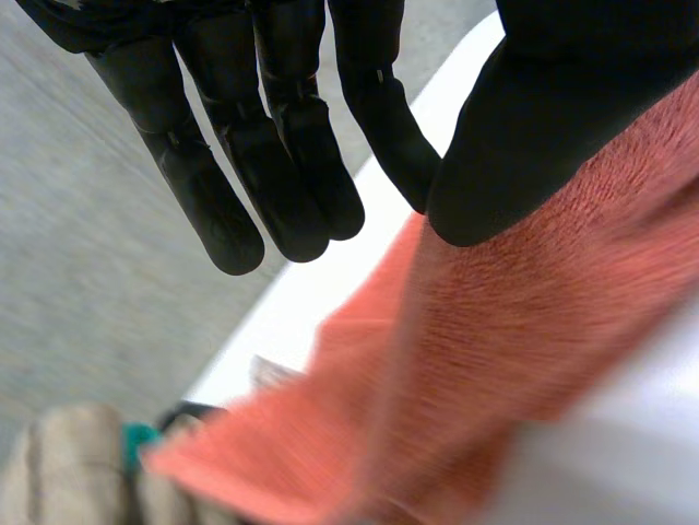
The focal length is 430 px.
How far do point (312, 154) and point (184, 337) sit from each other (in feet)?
1.689

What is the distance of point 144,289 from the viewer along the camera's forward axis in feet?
1.843

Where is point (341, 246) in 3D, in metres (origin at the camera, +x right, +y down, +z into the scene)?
(-0.011, -0.024, 0.521)

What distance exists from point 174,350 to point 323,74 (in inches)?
19.16

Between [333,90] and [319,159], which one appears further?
[333,90]

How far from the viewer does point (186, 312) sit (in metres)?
0.586

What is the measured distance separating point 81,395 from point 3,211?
0.770 feet

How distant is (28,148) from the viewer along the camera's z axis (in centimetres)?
50.5

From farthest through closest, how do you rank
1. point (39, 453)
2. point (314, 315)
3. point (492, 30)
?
point (492, 30) → point (314, 315) → point (39, 453)

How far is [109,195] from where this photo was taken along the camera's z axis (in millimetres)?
545

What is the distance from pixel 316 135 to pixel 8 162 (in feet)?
1.758

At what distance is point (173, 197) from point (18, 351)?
25.7 cm

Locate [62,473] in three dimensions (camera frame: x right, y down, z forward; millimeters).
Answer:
(-134, 96, 197)

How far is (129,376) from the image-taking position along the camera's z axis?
0.549m

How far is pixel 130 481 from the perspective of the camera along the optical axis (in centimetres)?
19.7

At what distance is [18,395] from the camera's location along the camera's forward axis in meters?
0.492

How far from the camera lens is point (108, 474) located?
19.7 centimetres

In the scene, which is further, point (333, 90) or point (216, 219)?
point (333, 90)

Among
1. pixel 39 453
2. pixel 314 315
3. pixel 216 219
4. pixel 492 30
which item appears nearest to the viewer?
pixel 216 219

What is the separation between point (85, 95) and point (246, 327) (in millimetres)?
360

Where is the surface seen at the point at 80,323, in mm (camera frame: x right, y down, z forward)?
(-333, 70, 525)

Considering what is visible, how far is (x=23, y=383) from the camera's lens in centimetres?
49.5

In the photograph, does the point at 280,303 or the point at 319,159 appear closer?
the point at 319,159
